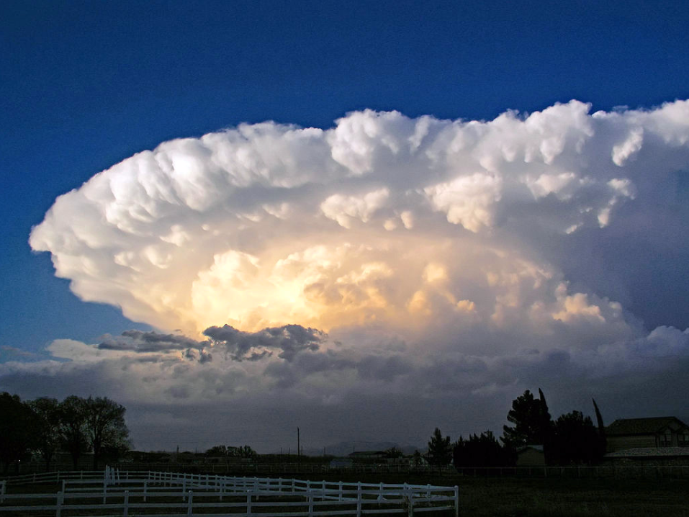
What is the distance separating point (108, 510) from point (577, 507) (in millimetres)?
19163

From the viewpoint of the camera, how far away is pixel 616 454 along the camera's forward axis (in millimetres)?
72010

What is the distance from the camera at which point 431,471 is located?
75.2m

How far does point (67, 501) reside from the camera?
35.0 m

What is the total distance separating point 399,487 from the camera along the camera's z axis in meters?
24.0

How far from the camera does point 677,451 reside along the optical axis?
215 ft

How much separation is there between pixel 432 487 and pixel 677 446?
6290cm

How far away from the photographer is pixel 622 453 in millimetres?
71010

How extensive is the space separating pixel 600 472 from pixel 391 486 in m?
42.2

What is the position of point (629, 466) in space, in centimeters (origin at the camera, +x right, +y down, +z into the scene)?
(2578, 1879, 5679)

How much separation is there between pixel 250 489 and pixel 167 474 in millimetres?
19374

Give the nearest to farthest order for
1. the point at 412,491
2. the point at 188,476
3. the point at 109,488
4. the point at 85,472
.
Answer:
the point at 412,491 < the point at 109,488 < the point at 188,476 < the point at 85,472

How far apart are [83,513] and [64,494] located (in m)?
9.98

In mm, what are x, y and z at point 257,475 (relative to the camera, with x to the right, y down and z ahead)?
(-9256, 23089, 66738)

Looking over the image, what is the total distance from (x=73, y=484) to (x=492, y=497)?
3758 centimetres

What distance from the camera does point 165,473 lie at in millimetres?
42958

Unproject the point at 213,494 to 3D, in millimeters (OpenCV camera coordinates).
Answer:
(-3852, 6939, 18465)

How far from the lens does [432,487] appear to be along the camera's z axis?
75.5ft

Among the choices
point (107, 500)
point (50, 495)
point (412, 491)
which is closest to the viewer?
point (50, 495)

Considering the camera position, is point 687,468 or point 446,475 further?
point 446,475

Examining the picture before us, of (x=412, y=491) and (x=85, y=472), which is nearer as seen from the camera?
(x=412, y=491)

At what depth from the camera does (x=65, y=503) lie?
109 feet

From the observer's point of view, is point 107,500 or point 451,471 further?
point 451,471
